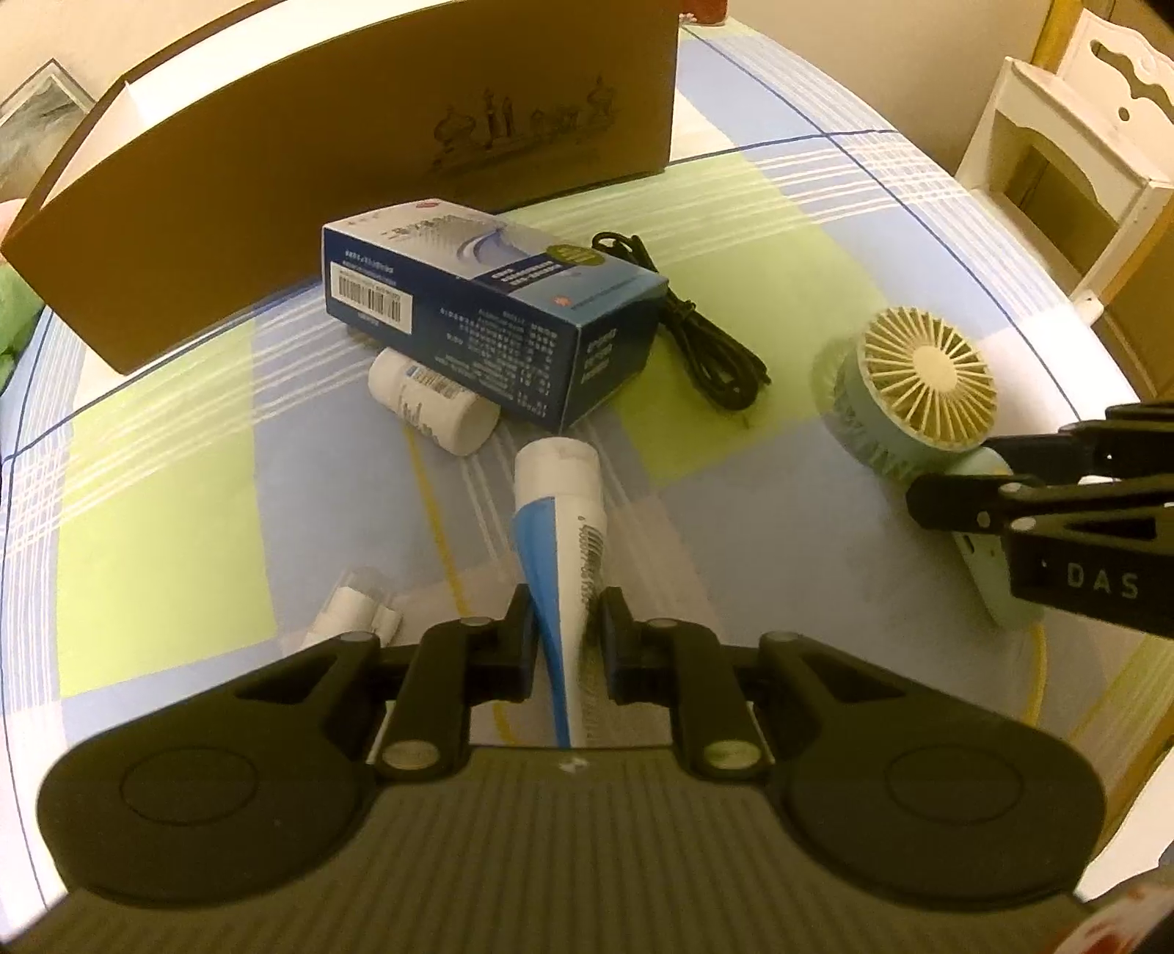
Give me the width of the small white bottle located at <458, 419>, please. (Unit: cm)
2.0 centimeters
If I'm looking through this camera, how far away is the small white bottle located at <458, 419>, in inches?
7.2 inches
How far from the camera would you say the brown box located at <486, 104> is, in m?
0.203 meters
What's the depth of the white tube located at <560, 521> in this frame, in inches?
5.8 inches
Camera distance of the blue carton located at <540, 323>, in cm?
15.2 centimeters
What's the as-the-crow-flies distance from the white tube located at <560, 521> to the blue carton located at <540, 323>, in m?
0.056 meters
